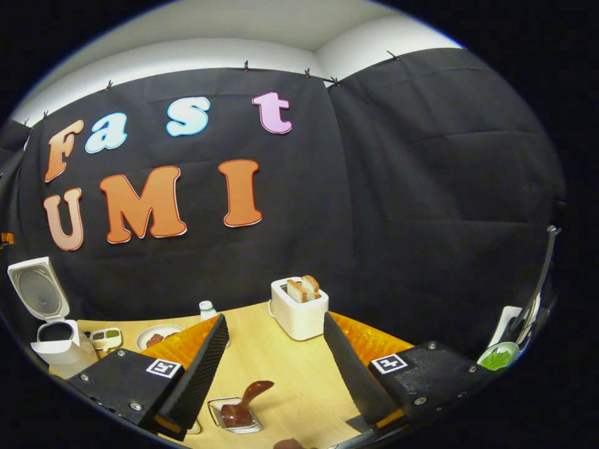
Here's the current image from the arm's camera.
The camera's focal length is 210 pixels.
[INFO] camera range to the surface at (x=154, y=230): 61.0 cm
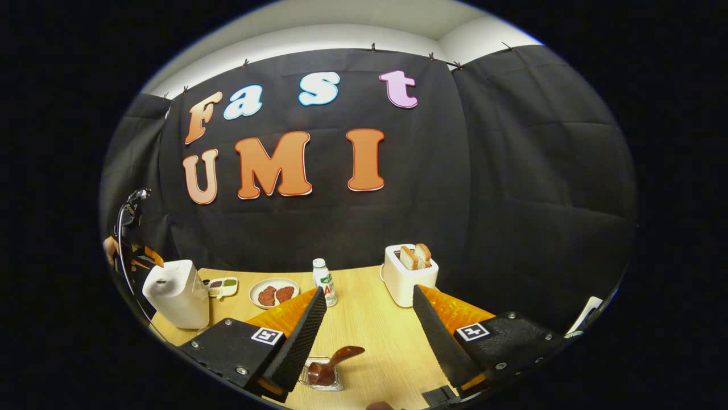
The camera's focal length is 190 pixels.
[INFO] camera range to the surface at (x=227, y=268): 75.8 cm
